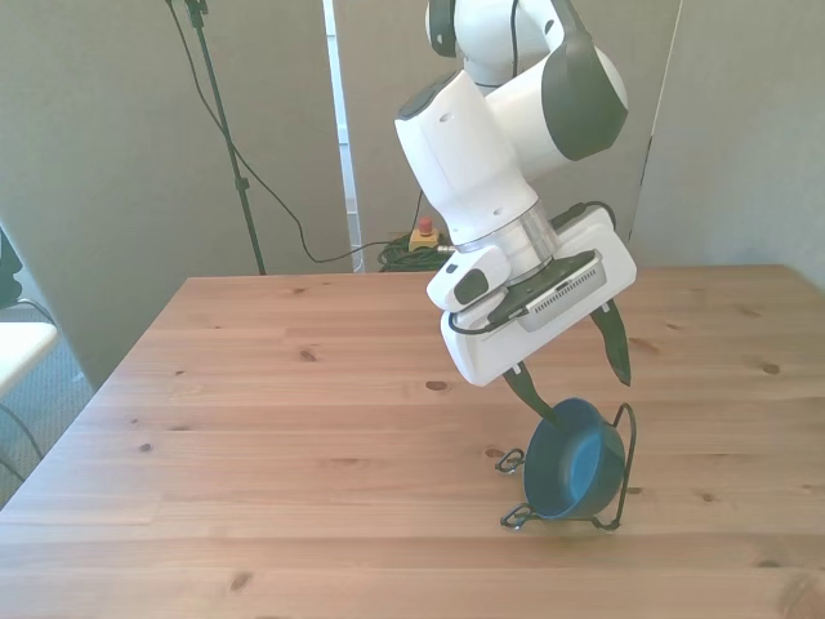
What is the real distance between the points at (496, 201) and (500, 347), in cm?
13.4
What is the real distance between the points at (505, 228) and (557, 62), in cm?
15.2
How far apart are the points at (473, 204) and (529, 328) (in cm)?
13.0
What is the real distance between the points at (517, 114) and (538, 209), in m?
0.09
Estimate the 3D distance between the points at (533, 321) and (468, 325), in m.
0.07
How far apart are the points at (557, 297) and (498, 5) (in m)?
0.34
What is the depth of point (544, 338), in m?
0.48
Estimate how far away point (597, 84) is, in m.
0.42
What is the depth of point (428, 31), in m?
0.78
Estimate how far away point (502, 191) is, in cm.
42.3
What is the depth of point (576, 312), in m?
0.48
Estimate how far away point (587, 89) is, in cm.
42.1
